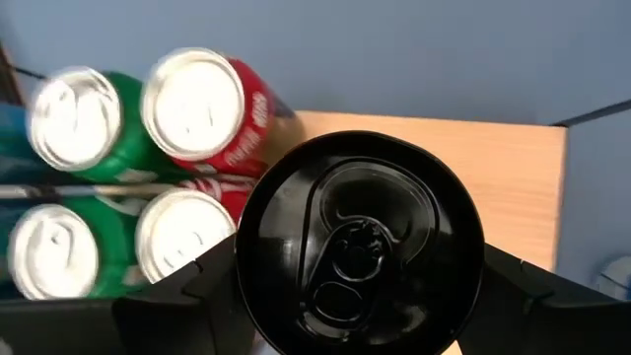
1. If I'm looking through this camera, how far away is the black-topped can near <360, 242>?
It's roughly 80 mm from the lens.
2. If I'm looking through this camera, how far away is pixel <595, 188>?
It's roughly 274 mm from the lens.
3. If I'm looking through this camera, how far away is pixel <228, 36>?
It's roughly 341 mm from the lens.
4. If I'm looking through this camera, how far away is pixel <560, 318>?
It's roughly 54 mm from the lens.
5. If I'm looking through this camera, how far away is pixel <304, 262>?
It's roughly 83 mm from the lens.
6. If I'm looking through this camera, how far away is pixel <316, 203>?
It's roughly 85 mm from the lens.
